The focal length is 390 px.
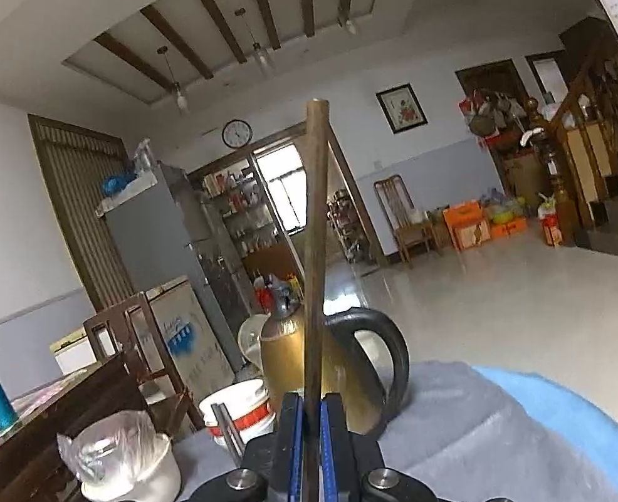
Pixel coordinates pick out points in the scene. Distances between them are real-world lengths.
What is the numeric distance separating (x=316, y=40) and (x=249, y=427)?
14.288ft

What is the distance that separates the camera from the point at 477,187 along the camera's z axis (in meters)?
4.598

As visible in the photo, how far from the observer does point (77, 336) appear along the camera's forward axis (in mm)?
1659

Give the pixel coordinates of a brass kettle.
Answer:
(295,352)

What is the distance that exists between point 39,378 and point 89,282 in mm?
984

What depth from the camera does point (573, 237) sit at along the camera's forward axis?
8.660ft

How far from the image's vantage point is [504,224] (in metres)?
3.973

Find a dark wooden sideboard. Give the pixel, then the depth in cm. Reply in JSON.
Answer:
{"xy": [49, 442], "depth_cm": 58.3}

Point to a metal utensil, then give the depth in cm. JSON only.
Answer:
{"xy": [229, 435], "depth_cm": 29.4}

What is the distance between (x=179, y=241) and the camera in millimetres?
2933

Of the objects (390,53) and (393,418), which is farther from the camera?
(390,53)

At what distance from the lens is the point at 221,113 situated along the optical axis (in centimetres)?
460.9

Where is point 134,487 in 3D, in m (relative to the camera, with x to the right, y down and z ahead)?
(-0.259, 0.337, 0.443)

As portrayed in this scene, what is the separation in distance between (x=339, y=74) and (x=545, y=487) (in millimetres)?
4958

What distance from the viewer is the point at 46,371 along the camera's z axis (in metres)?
1.688

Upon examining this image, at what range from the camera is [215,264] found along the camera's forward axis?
3.381 meters

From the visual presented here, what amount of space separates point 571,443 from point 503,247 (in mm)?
3571

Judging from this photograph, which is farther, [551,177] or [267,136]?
[267,136]

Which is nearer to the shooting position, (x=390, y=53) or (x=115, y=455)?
(x=115, y=455)

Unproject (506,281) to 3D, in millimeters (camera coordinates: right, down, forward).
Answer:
(1458, 191, 2577)
